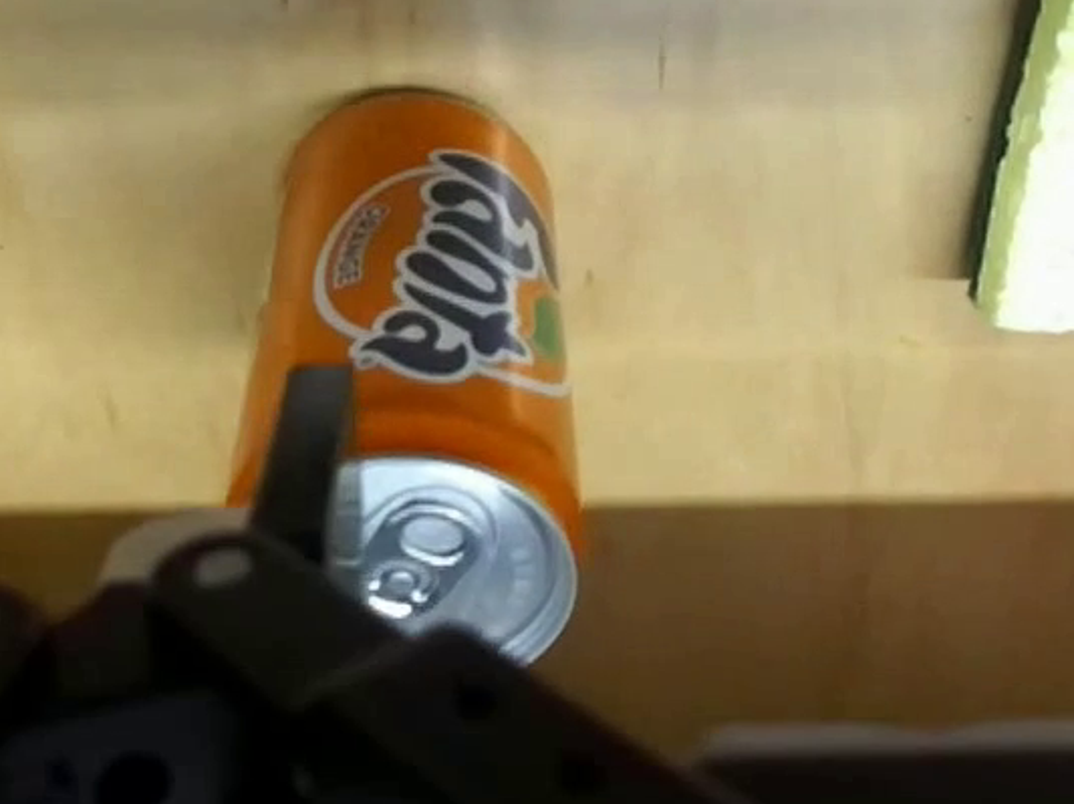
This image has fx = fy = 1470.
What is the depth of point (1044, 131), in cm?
27.7
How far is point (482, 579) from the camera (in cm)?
22.3
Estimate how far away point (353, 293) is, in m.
0.240
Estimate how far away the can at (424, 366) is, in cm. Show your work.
Real span: about 5.2 cm
Endpoints: (260, 337), (570, 392)
Apparent span = sqrt((570 - 260)^2 + (392 - 337)^2) = 315 px
Distance = focal length * real span / apparent span = 1470 * 5.2 / 315 = 24.3 cm
